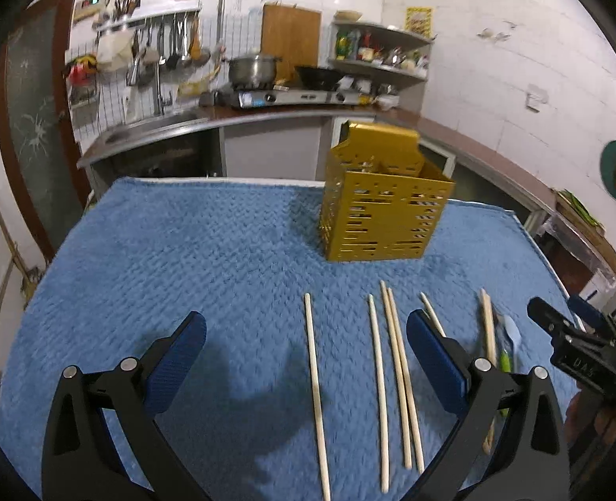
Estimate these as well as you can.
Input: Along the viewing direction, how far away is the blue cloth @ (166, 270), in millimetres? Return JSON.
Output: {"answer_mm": 276}
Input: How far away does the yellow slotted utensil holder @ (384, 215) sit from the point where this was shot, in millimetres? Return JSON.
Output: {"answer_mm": 277}
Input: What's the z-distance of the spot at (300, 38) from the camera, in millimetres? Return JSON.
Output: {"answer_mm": 1158}
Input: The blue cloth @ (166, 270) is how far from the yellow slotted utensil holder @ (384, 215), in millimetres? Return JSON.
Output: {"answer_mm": 279}
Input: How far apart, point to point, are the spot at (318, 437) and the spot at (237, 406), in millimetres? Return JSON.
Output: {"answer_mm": 76}
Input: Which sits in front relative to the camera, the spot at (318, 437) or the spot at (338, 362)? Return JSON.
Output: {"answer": "spot at (318, 437)"}
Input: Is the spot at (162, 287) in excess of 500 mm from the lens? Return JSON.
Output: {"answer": false}
